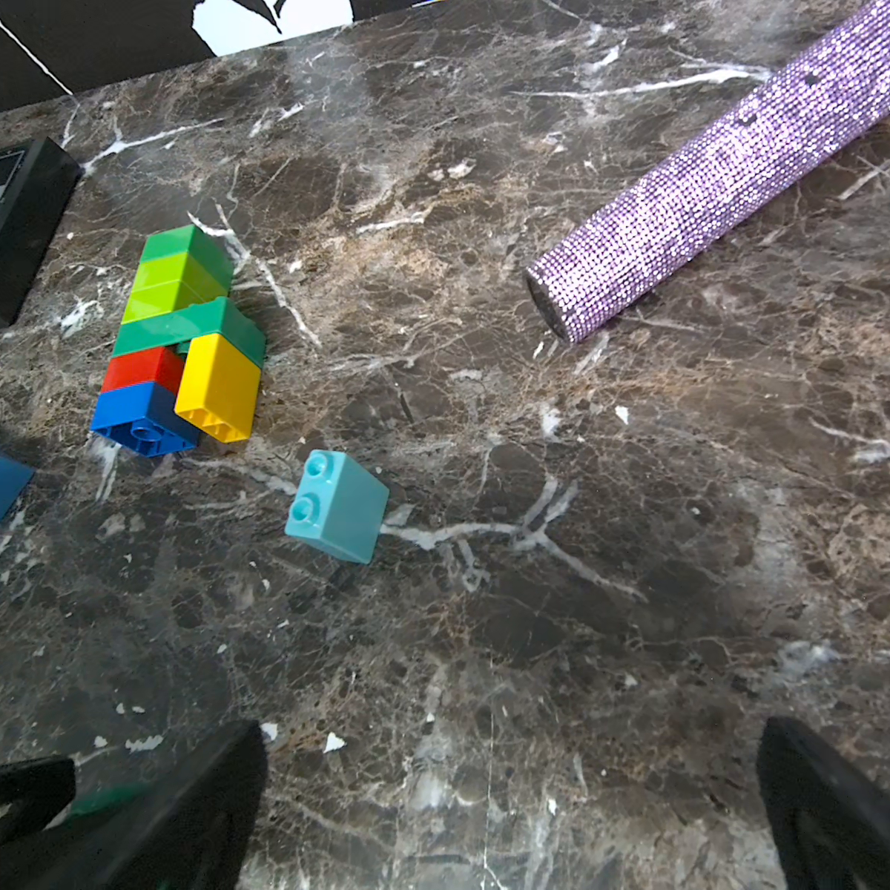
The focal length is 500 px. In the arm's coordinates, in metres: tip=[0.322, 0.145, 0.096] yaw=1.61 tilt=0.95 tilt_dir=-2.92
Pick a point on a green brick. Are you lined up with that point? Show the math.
Green brick: pixel (173, 328)
Where the gripper would land if it went straight down: (568, 734)
Offset right in the picture: about -0.184 m
Offset up in the picture: about 0.166 m
Picture right, in the arm's axes = (cos(yaw), sin(yaw)) = (cos(1.61), sin(1.61)) = (-0.039, 0.999)
Picture up, in the arm's axes = (-sin(yaw), cos(yaw)) = (-0.999, -0.039)
Move = offset right * picture right + offset up * picture up = -0.184 * (-0.039, 0.999) + 0.166 * (-0.999, -0.039) = (-0.159, -0.190) m
Goal = tip + move = (0.322, 0.145) + (-0.159, -0.190) = (0.163, -0.045) m
Distance to move = sqrt((-0.159)^2 + (-0.190)^2) = 0.248 m
Lined up (within 0.02 m)? 0.248 >= 0.02, so no
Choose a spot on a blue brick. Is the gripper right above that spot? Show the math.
Blue brick: pixel (341, 498)
Where the gripper would land if it went straight down: (568, 734)
Offset right in the picture: about -0.076 m
Offset up in the picture: about 0.072 m
Picture right, in the arm's axes = (cos(yaw), sin(yaw)) = (cos(1.61), sin(1.61)) = (-0.039, 0.999)
Picture up, in the arm's axes = (-sin(yaw), cos(yaw)) = (-0.999, -0.039)
Move = offset right * picture right + offset up * picture up = -0.076 * (-0.039, 0.999) + 0.072 * (-0.999, -0.039) = (-0.069, -0.079) m
Goal = tip + move = (0.322, 0.145) + (-0.069, -0.079) = (0.253, 0.066) m
Distance to move = sqrt((-0.069)^2 + (-0.079)^2) = 0.105 m
Lined up (within 0.02 m)? 0.105 >= 0.02, so no
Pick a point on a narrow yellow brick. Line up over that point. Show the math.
Narrow yellow brick: pixel (217, 397)
Where the gripper would land if it went straight down: (568, 734)
Offset right in the picture: about -0.154 m
Offset up in the picture: about 0.129 m
Picture right, in the arm's axes = (cos(yaw), sin(yaw)) = (cos(1.61), sin(1.61)) = (-0.039, 0.999)
Picture up, in the arm's axes = (-sin(yaw), cos(yaw)) = (-0.999, -0.039)
Move = offset right * picture right + offset up * picture up = -0.154 * (-0.039, 0.999) + 0.129 * (-0.999, -0.039) = (-0.123, -0.159) m
Goal = tip + move = (0.322, 0.145) + (-0.123, -0.159) = (0.199, -0.014) m
Distance to move = sqrt((-0.123)^2 + (-0.159)^2) = 0.201 m
Already lined up (within 0.02 m)? 0.201 >= 0.02, so no
